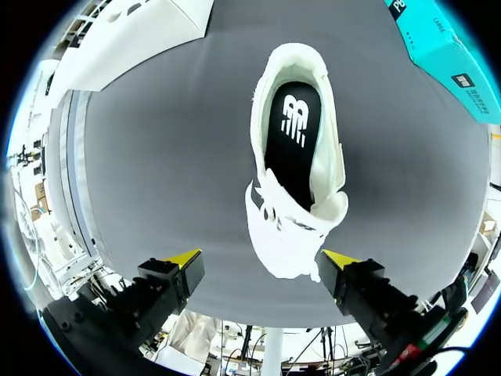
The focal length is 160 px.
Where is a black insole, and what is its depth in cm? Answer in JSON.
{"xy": [294, 113], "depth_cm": 16.9}
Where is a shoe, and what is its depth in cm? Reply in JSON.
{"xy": [301, 166], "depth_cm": 19.0}
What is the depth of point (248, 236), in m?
0.266
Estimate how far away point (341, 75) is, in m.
0.177
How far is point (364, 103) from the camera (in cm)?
18.4
